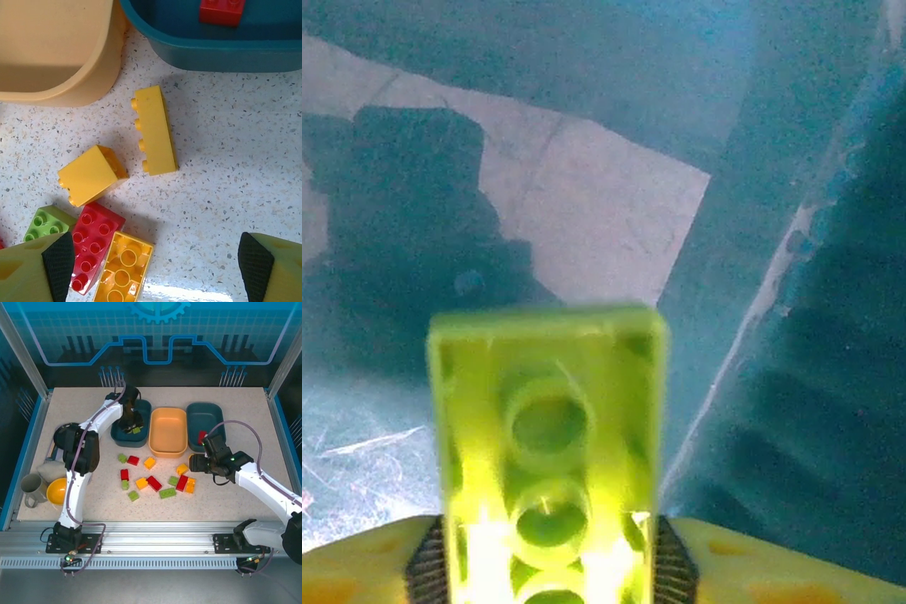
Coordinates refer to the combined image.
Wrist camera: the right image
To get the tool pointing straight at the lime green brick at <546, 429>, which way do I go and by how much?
That's 0.1 centimeters left and 2.3 centimeters up.
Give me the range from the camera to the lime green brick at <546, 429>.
Depth: 8.4 centimeters.
